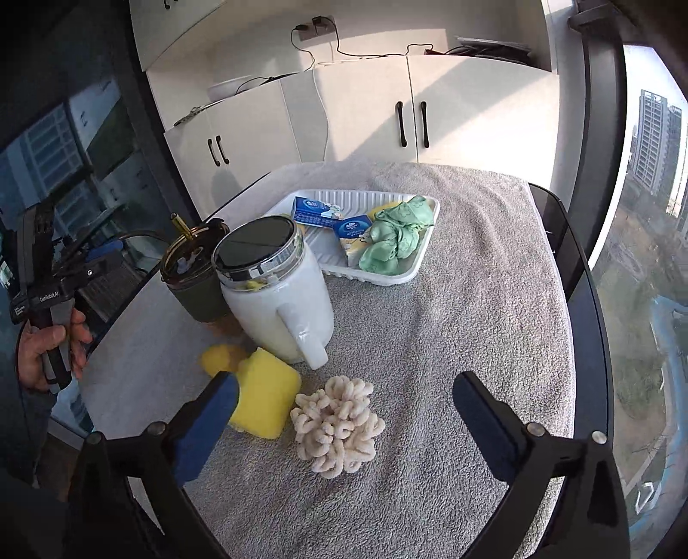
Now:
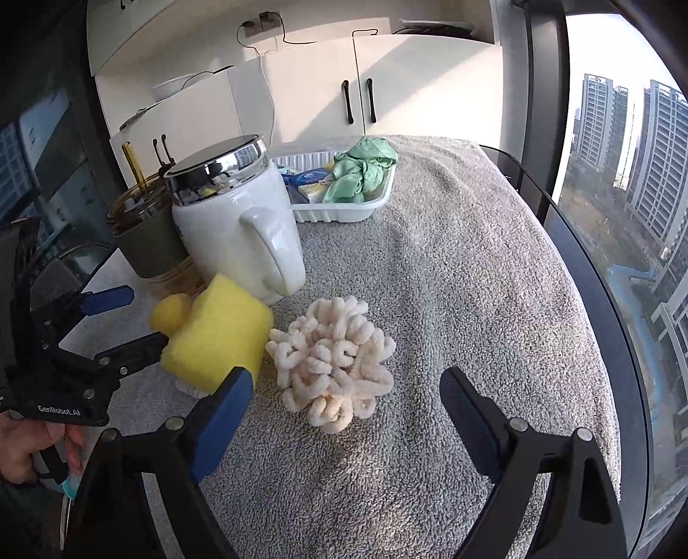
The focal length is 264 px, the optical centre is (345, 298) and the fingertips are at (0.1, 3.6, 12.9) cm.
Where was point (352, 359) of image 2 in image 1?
[349, 433]
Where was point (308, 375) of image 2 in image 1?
[315, 441]
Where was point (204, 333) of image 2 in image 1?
[247, 396]
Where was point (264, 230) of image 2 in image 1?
[294, 327]
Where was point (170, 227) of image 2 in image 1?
[219, 292]
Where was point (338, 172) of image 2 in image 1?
[375, 235]
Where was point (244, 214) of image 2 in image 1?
[279, 308]
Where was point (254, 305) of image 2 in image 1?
[286, 373]
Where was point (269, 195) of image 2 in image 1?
[301, 291]
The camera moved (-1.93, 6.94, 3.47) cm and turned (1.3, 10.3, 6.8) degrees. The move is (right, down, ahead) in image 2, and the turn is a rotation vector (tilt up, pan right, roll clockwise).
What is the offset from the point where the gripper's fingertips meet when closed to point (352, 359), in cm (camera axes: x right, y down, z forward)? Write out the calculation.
In image 1: (349, 433)
Lens distortion: too large to triangulate
Depth: about 12.8 cm
Right of the camera = (x - centre x) * depth / focal length = (352 - 345) * 12.8 / 264 = 0.3 cm
Down from the camera = (y - centre y) * depth / focal length = (359 - 298) * 12.8 / 264 = 3.0 cm
Offset = (right, down, depth) - fingertips = (0.3, 3.0, 12.8) - (0.1, 3.6, 12.9) = (0.2, -0.6, -0.1) cm
Between the fingers? yes
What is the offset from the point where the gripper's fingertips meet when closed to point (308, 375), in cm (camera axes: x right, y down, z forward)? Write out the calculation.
In image 1: (315, 441)
Lens distortion: too large to triangulate
Depth: about 12.3 cm
Right of the camera = (x - centre x) * depth / focal length = (308 - 345) * 12.3 / 264 = -1.7 cm
Down from the camera = (y - centre y) * depth / focal length = (375 - 298) * 12.3 / 264 = 3.6 cm
Offset = (right, down, depth) - fingertips = (-1.7, 3.6, 12.3) - (0.1, 3.6, 12.9) = (-1.8, 0.0, -0.6) cm
Between the fingers? yes
